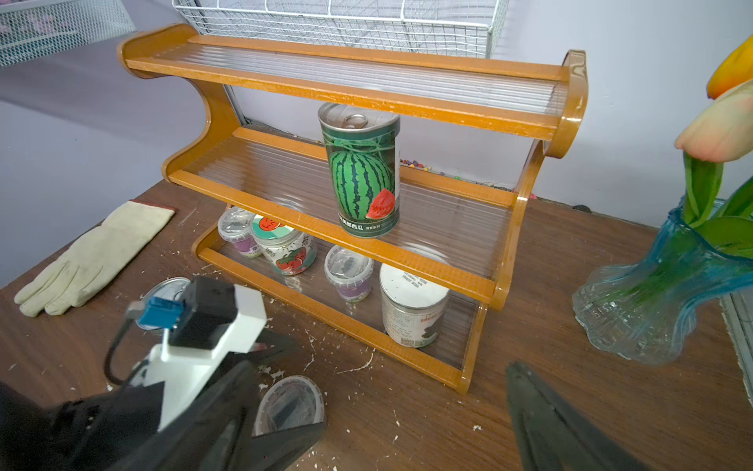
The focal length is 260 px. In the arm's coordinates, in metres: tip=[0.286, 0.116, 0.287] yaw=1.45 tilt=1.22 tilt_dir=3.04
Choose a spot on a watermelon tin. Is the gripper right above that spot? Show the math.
Watermelon tin: pixel (359, 131)
Where the gripper would land: (393, 459)
Gap right in the image ≈ -0.018 m
Gap up in the image ≈ 0.171 m
Image right, in the arm's axes = (cos(yaw), sin(yaw)) = (cos(1.45), sin(1.45)) = (0.121, 0.993)
Image up, in the arm's axes = (-sin(yaw), cos(yaw)) = (-0.993, 0.121)
Move = gap right × image right + gap up × image up = -0.018 × (0.121, 0.993) + 0.171 × (-0.993, 0.121) = (-0.172, 0.003) m
New position = tip + move = (0.286, 0.116) + (-0.172, 0.003) = (0.114, 0.119) m
Length of the move = √((-0.172)² + 0.003²) = 0.172 m
Lined up (within 0.02 m)? 0.172 ≥ 0.02, so no
